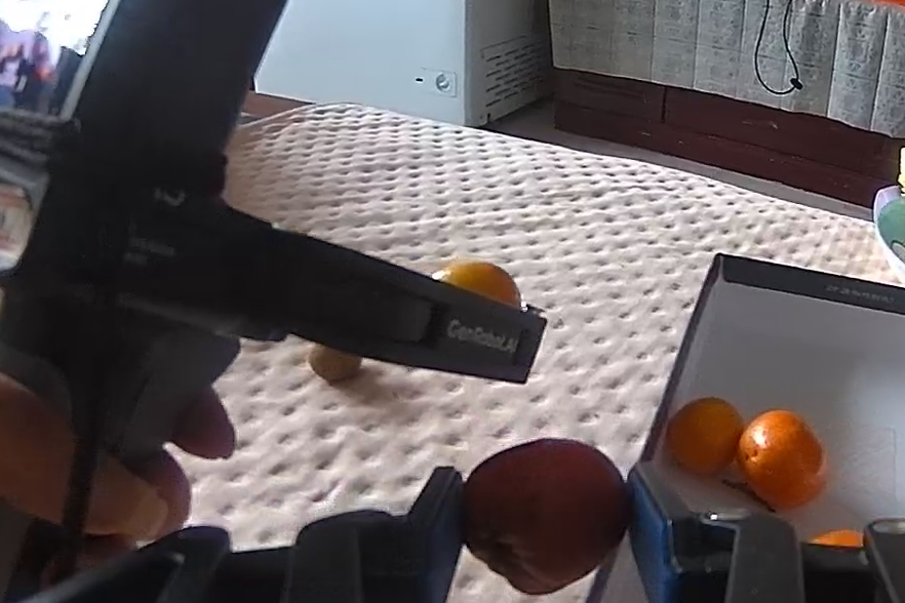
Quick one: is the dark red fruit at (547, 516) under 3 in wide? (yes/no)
yes
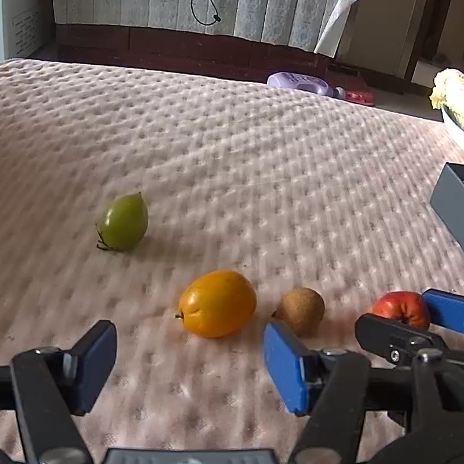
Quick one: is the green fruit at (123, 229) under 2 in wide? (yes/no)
yes
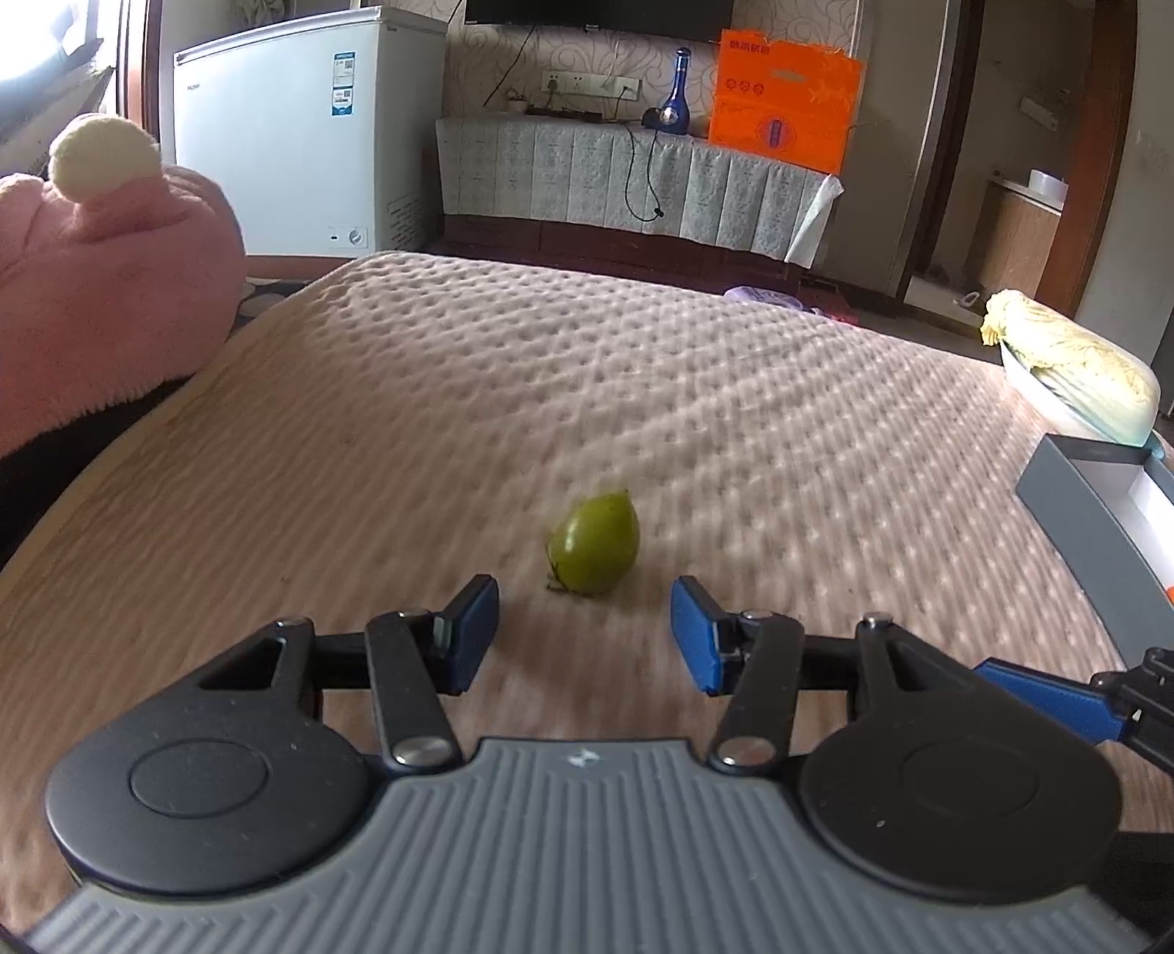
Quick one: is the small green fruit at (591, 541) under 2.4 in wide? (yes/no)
yes
